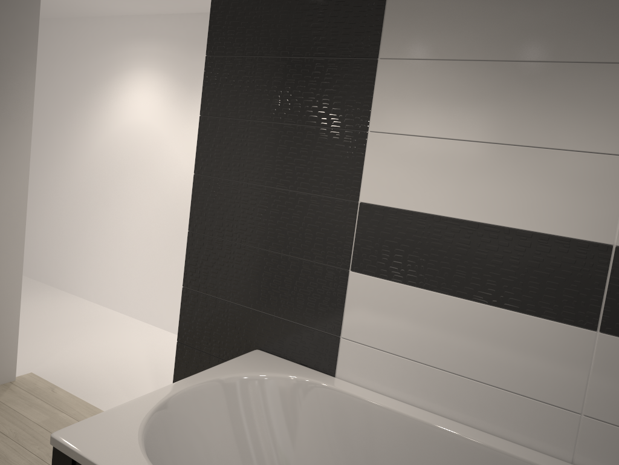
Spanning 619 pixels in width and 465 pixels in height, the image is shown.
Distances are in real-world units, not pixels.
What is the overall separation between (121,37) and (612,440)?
4.44 m

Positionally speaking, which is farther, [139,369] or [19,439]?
[139,369]

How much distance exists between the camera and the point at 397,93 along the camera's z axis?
2033mm

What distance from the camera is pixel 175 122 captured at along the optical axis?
14.0 ft

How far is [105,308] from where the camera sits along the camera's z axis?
15.6ft

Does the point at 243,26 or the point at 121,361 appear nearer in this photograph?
the point at 243,26

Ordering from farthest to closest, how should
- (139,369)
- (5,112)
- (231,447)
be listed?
(139,369) → (5,112) → (231,447)

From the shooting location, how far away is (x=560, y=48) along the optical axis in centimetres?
174

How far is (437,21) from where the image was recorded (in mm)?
1945

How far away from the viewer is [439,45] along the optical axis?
6.38 ft

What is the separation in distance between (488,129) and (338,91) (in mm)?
621

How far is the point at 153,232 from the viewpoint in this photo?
14.6 ft

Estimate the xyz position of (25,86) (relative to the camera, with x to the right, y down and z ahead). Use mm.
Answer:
(-1592, -715, 2998)

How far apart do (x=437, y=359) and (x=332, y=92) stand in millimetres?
1117

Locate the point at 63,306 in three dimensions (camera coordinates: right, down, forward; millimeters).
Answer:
(-2147, 796, 4681)

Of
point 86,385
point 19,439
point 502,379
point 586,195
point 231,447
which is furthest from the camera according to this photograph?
point 86,385

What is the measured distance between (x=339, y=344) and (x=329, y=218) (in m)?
0.52

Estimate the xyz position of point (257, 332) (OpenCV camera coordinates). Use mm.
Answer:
(-233, 527, 2414)

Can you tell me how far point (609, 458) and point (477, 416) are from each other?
413mm

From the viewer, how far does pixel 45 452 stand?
257 centimetres

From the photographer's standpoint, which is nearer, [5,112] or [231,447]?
[231,447]

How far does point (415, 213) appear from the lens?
201 centimetres

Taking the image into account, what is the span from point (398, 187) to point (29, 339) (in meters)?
3.16
